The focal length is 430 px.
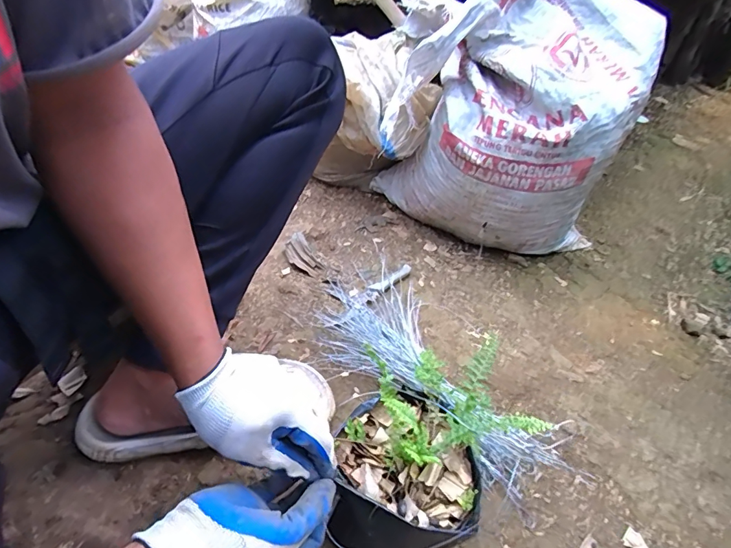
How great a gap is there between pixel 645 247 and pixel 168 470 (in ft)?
3.13

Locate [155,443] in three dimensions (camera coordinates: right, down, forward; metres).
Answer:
(-0.231, 0.186, 0.480)

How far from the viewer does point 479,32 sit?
26.48 inches

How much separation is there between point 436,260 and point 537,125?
289 millimetres

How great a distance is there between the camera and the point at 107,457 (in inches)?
18.63

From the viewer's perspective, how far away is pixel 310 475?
399 millimetres

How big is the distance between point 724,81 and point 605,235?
3.334 ft

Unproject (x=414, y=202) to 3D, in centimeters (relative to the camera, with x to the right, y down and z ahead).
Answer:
(9.6, -14.5, 86.3)

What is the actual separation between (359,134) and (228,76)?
1.326ft

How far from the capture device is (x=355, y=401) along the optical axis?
60.2 centimetres

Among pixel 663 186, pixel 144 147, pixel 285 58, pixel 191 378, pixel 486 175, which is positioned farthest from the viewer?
pixel 663 186

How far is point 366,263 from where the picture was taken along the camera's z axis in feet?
2.64

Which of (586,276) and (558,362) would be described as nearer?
(558,362)

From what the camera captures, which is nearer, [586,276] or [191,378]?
[191,378]

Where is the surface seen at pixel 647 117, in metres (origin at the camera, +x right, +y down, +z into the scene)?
(0.868, -0.487, 1.347)

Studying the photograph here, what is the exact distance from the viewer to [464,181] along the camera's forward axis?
29.16 inches

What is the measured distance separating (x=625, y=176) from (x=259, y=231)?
996 millimetres

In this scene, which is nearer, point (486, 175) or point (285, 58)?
point (285, 58)

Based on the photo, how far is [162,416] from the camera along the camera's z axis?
468mm

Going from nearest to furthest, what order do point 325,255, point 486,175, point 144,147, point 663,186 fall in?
point 144,147 → point 486,175 → point 325,255 → point 663,186

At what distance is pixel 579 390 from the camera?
67.1 centimetres

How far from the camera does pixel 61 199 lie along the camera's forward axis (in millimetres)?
305

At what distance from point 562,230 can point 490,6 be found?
1.342 feet
